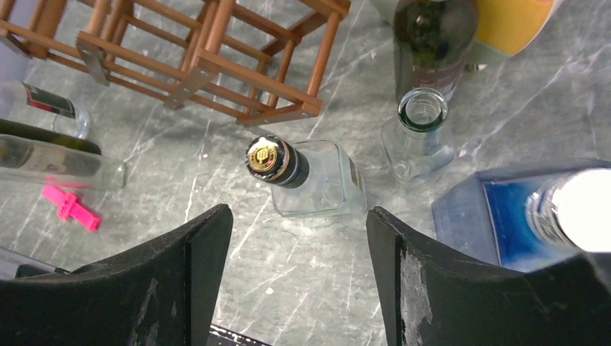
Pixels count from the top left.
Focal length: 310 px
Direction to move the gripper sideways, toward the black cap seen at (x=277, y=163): left.
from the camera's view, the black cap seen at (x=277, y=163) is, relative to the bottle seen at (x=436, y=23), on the left.
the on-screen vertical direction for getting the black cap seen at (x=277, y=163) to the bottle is up
